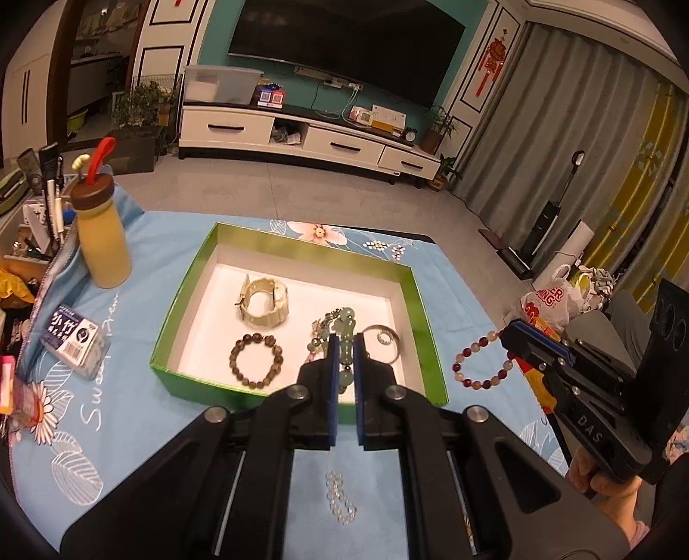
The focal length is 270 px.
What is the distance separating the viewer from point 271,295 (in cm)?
34.3

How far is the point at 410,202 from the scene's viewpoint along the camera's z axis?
1.99m

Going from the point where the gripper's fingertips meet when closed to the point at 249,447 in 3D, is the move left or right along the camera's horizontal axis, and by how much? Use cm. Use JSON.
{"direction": "left", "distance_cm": 2.4}

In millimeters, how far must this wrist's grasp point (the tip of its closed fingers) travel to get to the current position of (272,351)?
183

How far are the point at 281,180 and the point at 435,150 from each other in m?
1.59

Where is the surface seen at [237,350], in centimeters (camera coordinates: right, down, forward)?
(-11.8, 8.6, 26.8)

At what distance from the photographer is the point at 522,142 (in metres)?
1.80

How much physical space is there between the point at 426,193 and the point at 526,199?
3.130ft

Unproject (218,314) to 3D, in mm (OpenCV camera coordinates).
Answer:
(-153, 51, 294)

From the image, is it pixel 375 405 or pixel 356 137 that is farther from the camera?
pixel 356 137

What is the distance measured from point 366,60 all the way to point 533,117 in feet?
5.16

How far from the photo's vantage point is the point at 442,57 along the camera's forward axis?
153.8cm

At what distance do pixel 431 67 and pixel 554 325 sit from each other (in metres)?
2.06

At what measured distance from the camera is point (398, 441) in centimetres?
6.5

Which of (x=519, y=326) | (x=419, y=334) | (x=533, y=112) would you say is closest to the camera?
(x=519, y=326)

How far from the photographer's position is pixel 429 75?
165.2 cm

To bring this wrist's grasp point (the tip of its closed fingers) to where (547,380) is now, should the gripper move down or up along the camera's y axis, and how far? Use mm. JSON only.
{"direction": "down", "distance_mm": 33}

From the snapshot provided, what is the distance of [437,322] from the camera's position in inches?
16.46

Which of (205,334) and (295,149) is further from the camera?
(295,149)

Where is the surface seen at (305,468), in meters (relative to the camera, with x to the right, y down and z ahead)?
(-0.038, 0.189, 0.203)

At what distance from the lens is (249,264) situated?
0.35 meters

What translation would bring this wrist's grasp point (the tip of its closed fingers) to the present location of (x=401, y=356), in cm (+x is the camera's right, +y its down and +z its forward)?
(7.6, 7.7, 20.3)

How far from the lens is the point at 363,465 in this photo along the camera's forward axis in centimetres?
22.1

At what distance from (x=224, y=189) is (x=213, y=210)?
0.22 metres

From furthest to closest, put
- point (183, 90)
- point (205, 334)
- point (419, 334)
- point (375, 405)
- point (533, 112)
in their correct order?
point (533, 112) → point (183, 90) → point (419, 334) → point (205, 334) → point (375, 405)

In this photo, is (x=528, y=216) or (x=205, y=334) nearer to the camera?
(x=205, y=334)

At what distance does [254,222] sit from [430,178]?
6.891ft
